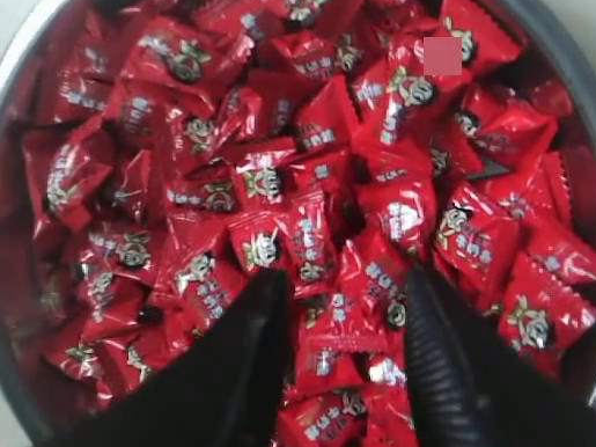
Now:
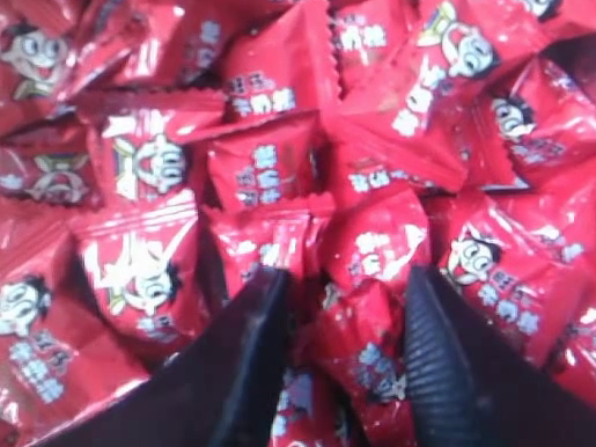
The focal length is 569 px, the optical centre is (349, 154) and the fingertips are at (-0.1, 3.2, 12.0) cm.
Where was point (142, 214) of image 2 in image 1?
[260, 213]
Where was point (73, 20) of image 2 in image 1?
[214, 110]
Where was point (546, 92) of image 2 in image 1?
[489, 104]
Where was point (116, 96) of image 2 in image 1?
[239, 147]
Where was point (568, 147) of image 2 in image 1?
[510, 137]
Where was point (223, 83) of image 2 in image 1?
[295, 131]
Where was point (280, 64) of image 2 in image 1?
[323, 116]
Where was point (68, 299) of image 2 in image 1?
[225, 262]
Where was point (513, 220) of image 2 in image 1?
[479, 193]
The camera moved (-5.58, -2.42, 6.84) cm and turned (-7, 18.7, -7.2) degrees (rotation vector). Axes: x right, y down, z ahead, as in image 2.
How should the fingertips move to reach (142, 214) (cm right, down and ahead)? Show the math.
In image 1: (260, 213)
Lens distortion: small
Corrected for the turn = (260, 213) rotated by (7, -18.7, 7.2) degrees = (50, 120)
Disparity in y = 120 − 214 = -94 px
Pixels from centre = 120 − 154 = -34 px
Depth = (focal length × move down − pixels from centre × move ahead) / disparity = (569 × (-2.42) − (-34) × 6.84) / (-94) = (-1376.98 − (-232.56)) / (-94) = -1144.42 / (-94) = 12.2 cm
Right of the camera = (x − centre x) × depth / focal length = (142 − 349) × 12.2 / 569 = -4.4 cm
Down from the camera = (y − centre y) × depth / focal length = (214 − 154) × 12.2 / 569 = 1.3 cm
Offset = (right, down, depth) − fingertips = (-4.4, 1.3, 12.2) − (-0.1, 3.2, 12.0) = (-4.3, -1.9, 0.2) cm
Between the fingers? maybe
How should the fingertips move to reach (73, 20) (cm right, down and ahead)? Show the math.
In image 1: (214, 110)
Lens distortion: small
Corrected for the turn = (214, 110) rotated by (7, -18.7, 7.2) degrees = (1, -6)
Disparity in x = 1 − 73 = -72 px
Pixels from centre = 1 − 349 = -348 px
Depth = (focal length × move right − pixels from centre × move ahead) / disparity = (569 × (-5.58) − (-348) × 6.84) / (-72) = (-3175.02 − (-2380.32)) / (-72) = -794.7 / (-72) = 11.0 cm
Right of the camera = (x − centre x) × depth / focal length = (73 − 349) × 11.0 / 569 = -5.3 cm
Down from the camera = (y − centre y) × depth / focal length = (20 − 154) × 11.0 / 569 = -2.6 cm
Offset = (right, down, depth) − fingertips = (-5.3, -2.6, 11.0) − (-0.1, 3.2, 12.0) = (-5.2, -5.8, -1.0) cm
Between the fingers? no
